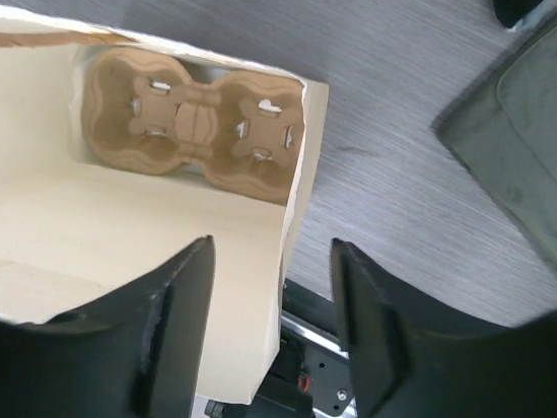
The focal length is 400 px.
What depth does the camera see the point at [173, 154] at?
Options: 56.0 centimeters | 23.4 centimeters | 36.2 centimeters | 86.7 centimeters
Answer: 36.2 centimeters
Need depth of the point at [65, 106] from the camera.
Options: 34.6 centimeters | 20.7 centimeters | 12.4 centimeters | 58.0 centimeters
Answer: 34.6 centimeters
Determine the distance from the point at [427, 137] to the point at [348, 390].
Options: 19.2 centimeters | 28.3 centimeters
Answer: 28.3 centimeters
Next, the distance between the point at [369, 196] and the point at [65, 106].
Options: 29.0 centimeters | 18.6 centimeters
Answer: 29.0 centimeters
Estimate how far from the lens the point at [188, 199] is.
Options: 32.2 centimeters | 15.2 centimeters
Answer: 32.2 centimeters
